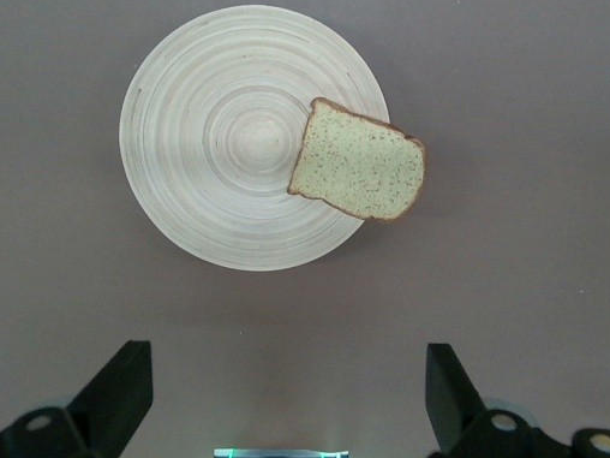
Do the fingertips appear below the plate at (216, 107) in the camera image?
Yes.
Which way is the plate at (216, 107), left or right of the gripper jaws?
It's left for the plate.
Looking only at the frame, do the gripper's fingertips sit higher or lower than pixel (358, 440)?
The gripper's fingertips are higher in the frame.
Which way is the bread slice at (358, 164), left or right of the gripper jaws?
It's right for the bread slice at (358, 164).
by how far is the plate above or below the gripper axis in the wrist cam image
Target offset 4.2 inches up.
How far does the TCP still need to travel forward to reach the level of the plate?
14.9 inches forward.
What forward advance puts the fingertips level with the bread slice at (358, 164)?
14.0 inches from the fingertips.
